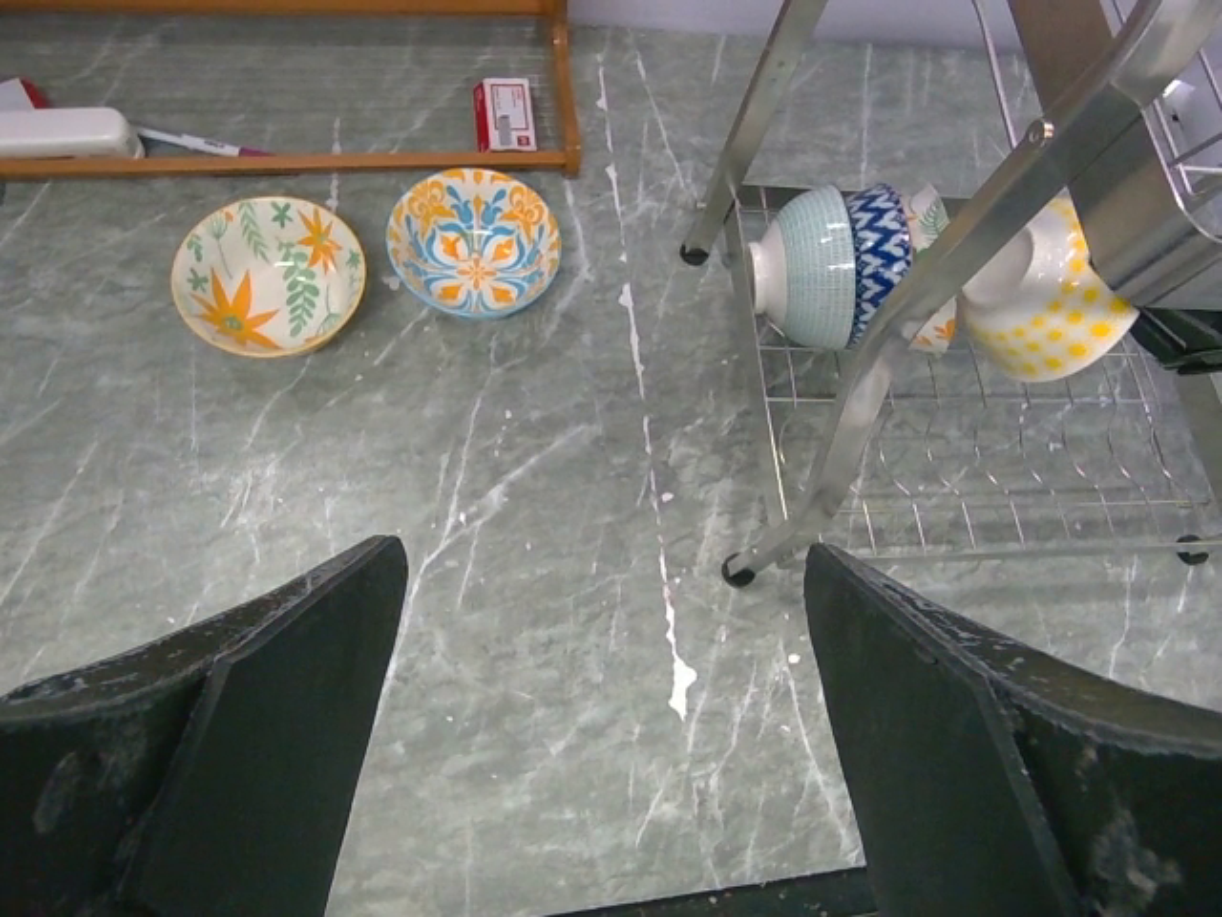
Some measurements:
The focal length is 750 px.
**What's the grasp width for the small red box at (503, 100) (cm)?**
roughly 4.4 centimetres

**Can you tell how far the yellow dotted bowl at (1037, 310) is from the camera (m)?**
That's 0.433 metres.

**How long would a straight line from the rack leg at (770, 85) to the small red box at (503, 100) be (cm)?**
Around 24.2 centimetres.

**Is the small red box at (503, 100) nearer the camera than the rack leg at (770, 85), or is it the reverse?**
The rack leg, it seems.

